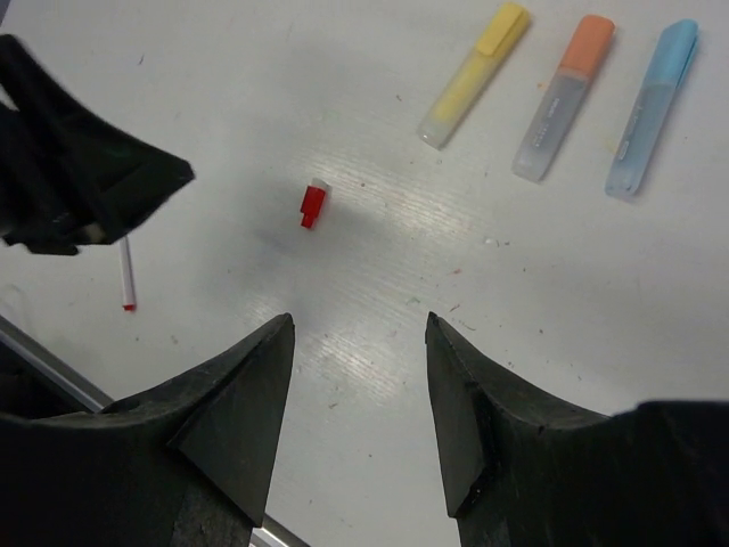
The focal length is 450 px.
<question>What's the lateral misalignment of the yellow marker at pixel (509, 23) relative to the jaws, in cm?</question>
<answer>right 10.3</answer>
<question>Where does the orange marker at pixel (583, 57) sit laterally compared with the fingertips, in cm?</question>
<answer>right 15.0</answer>
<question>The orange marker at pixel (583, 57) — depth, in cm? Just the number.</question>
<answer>30.8</answer>
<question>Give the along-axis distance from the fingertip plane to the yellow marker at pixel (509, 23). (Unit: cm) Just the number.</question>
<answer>26.8</answer>
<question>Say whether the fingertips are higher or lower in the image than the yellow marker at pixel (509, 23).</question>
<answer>lower</answer>
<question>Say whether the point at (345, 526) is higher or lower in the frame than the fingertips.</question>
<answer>lower</answer>
